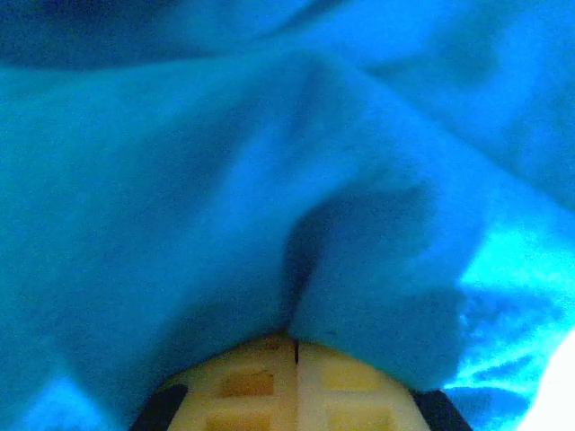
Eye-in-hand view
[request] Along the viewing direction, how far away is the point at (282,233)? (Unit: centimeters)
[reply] ~7.5 cm
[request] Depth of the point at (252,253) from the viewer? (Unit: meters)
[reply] ~0.074 m
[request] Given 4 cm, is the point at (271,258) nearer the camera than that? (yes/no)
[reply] no
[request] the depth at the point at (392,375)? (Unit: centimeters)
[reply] ~6.5 cm
